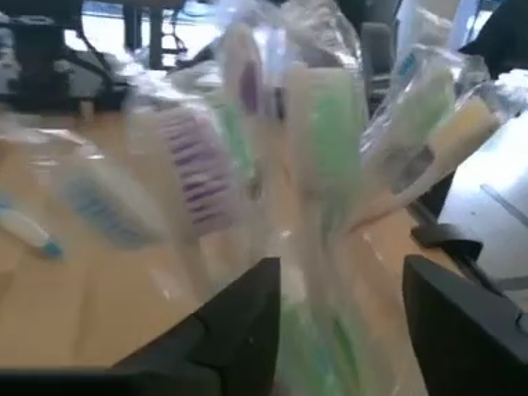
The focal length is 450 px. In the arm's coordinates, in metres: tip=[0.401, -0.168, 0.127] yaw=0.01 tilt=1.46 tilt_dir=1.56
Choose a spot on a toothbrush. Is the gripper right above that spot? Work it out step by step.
Toothbrush: pixel (17, 222)
Going straight down, the gripper lands: below the picture
Error right in the picture ≈ -0.200 m
Error up in the picture ≈ 0.184 m
Picture right, in the arm's axes = (cos(yaw), sin(yaw)) = (cos(0.01), sin(0.01)) = (1.000, 0.010)
Picture up, in the arm's axes = (-sin(yaw), cos(yaw)) = (-0.010, 1.000)
Move = error right × picture right + error up × picture up = -0.200 × (1.000, 0.010) + 0.184 × (-0.010, 1.000) = (-0.202, 0.182) m
New position = tip + move = (0.401, -0.168) + (-0.202, 0.182) = (0.199, 0.014) m
Distance to move = √((-0.202)² + 0.182²) = 0.272 m
Lined up (within 0.02 m)? 0.272 ≥ 0.02, so no
